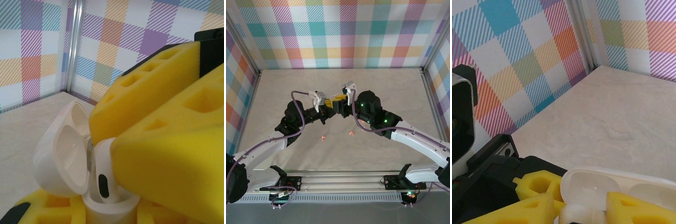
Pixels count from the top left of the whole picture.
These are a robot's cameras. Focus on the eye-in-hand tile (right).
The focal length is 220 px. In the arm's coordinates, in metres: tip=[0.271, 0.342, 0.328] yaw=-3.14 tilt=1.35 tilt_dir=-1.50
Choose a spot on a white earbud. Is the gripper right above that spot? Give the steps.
White earbud: pixel (579, 223)
Where the gripper would land: (579, 204)
Error right in the picture ~ 0.001 m
Error up in the picture ~ -0.009 m
Picture right, in the arm's axes = (cos(yaw), sin(yaw)) = (cos(-3.14), sin(-3.14)) = (-1.000, -0.002)
Picture up, in the arm's axes = (-sin(yaw), cos(yaw)) = (0.002, -1.000)
Move = error right * picture right + error up * picture up = 0.001 * (-1.000, -0.002) + (-0.009) * (0.002, -1.000) = (-0.001, 0.009) m
Goal = tip + move = (0.271, 0.342) + (-0.001, 0.009) = (0.270, 0.351) m
Distance to move = sqrt((-0.001)**2 + 0.009**2) = 0.009 m
Lined up (within 0.02 m)? 0.009 < 0.02, so yes
